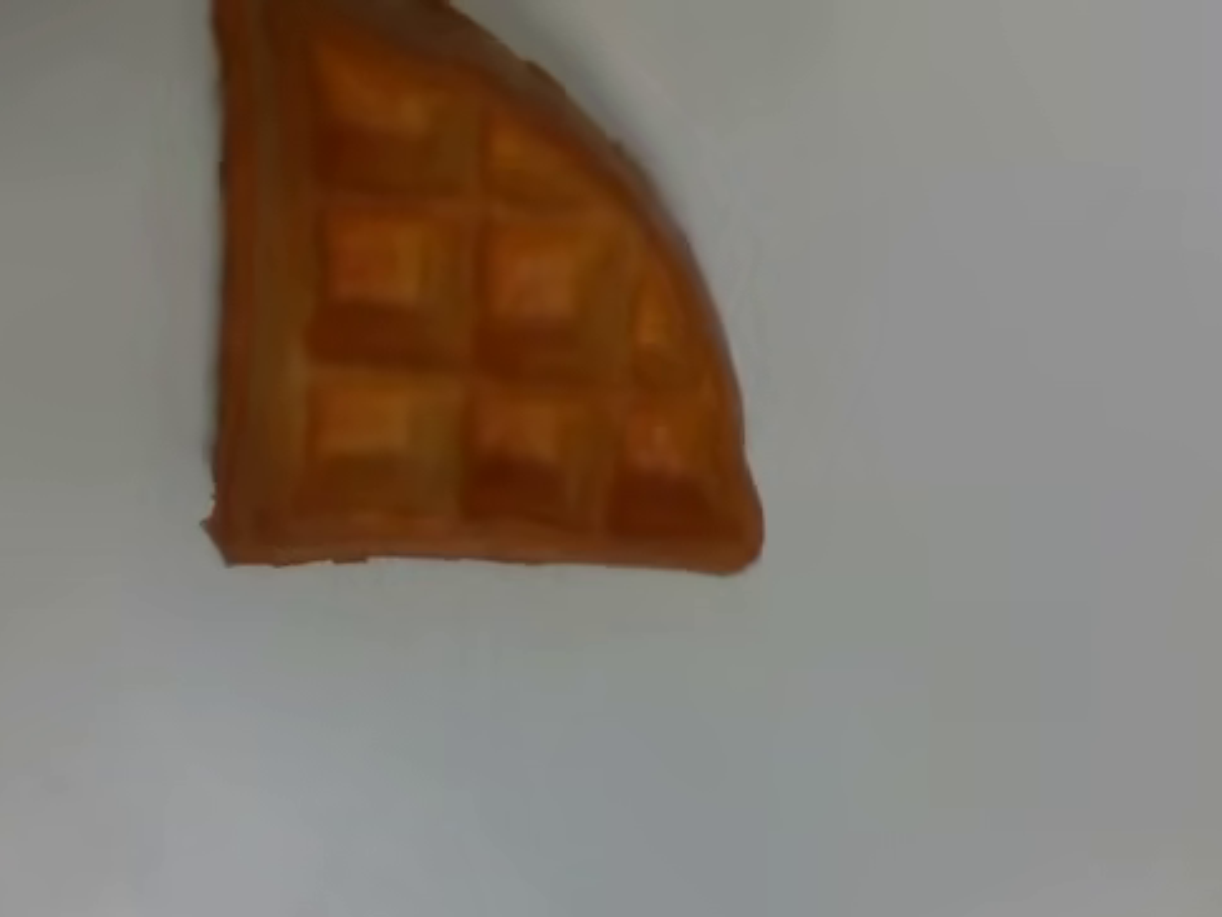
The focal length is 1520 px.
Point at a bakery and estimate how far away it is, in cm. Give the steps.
Location: (475, 319)
Endpoints: (220, 283), (707, 288)
Size in the image = sqrt((707 - 220)**2 + (288 - 283)**2) = 487 px
Actual size ~ 6.8 cm
Depth = focal length * actual size / size in the image = 1520 * 6.8 / 487 = 21.2 cm
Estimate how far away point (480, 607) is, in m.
0.25
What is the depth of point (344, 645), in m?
0.25
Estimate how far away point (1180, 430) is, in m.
0.28
